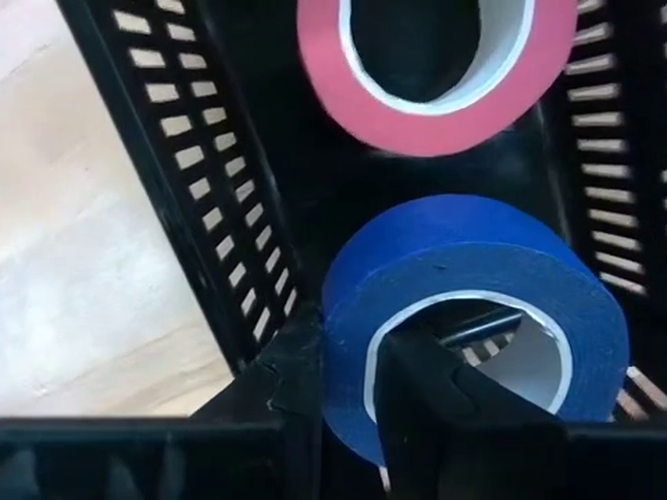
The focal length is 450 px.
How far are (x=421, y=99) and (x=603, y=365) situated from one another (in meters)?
0.08

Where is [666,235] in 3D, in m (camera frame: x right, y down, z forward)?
(0.078, -0.003, 0.111)

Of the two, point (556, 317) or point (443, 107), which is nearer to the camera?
point (556, 317)

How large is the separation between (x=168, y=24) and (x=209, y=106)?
2.1 centimetres

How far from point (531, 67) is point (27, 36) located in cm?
13.2

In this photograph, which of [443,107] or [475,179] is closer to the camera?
[443,107]

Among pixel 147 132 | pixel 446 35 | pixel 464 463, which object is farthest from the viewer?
pixel 446 35

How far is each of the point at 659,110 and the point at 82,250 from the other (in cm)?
15.8

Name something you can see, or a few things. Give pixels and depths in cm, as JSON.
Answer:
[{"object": "blue-purple tape roll", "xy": [466, 264], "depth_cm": 8.3}, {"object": "pink roll", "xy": [407, 107], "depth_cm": 10.7}, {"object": "black slotted basket", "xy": [203, 236], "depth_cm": 9.1}]

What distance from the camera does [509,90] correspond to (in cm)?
10.7

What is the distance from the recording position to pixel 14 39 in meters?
0.12

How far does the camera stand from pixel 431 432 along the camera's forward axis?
65mm

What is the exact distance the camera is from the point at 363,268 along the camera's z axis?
0.282 ft

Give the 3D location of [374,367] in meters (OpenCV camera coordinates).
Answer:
(0.008, 0.024, 0.092)

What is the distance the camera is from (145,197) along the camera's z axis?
0.14m

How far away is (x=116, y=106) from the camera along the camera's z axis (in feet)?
0.26

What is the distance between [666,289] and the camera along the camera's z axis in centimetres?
11.7

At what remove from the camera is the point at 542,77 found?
106mm
